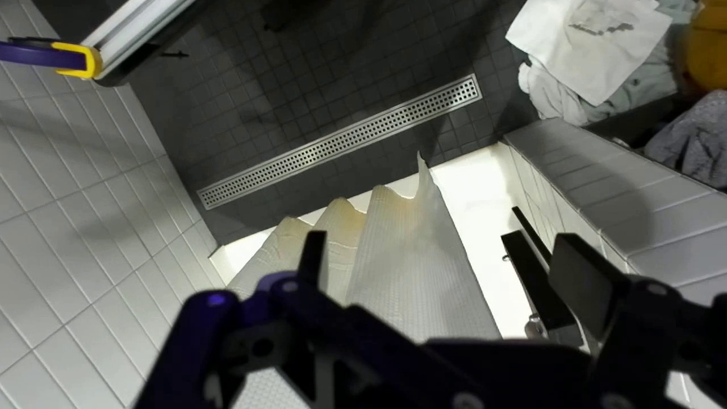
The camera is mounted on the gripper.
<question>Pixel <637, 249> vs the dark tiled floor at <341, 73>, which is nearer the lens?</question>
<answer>pixel <637, 249></answer>
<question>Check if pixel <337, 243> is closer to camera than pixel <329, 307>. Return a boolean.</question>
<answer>false</answer>
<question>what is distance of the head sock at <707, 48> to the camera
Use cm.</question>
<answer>81.4 cm</answer>
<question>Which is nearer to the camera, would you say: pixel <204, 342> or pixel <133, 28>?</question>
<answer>pixel <204, 342></answer>
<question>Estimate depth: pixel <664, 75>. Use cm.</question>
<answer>96.5 cm</answer>
